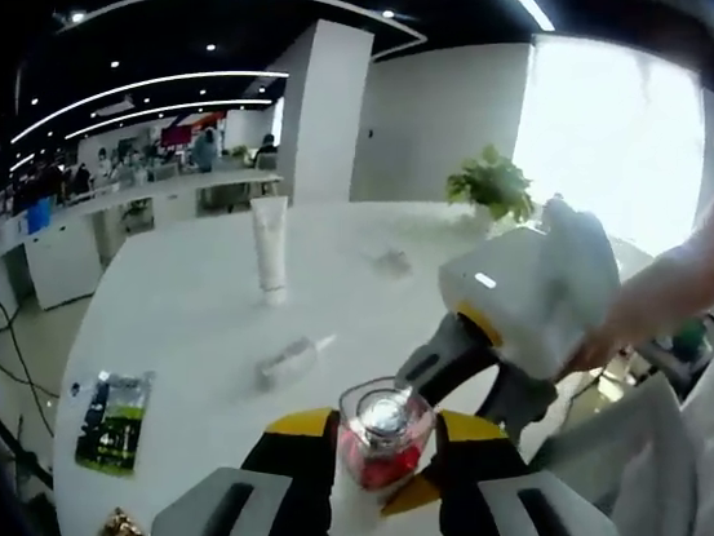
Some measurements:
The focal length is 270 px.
From this vantage point, how far off is the potted plant at (491, 185) (feet)? A rough figure will do. Tell me briefly.
Answer: I'd estimate 3 ft.
Given the white bench at (208, 313) and pixel (483, 147), return the one farther from the camera. Tell me briefly.
Answer: Pixel (483, 147), I'd say.
Check whether the distance from the camera to the white tube at (269, 246) is below 2.6 ft. (Y/N)
Answer: Y.
I'm checking: pixel (172, 203) further than 3 ft from the camera? (Y/N)
Answer: Y.
